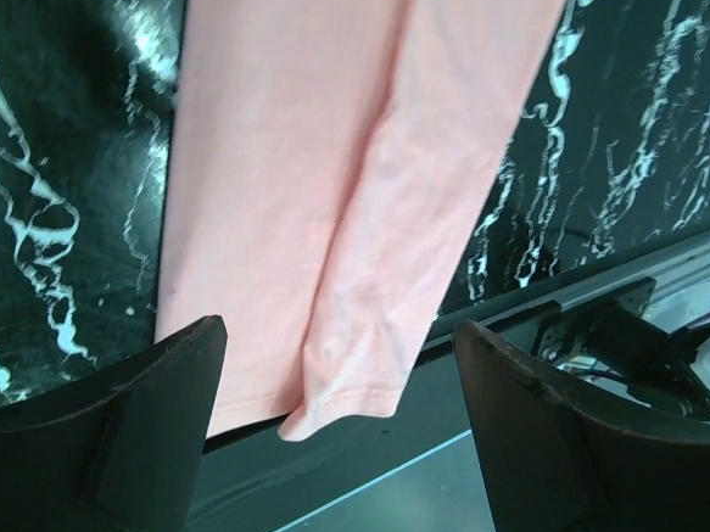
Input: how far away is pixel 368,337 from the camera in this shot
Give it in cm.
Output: 33.1
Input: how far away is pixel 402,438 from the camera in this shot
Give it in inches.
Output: 16.9
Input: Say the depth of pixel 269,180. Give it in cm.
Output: 24.6
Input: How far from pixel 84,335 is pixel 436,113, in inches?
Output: 9.0
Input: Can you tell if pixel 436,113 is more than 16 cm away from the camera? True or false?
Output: true
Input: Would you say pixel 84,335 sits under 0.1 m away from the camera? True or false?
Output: false
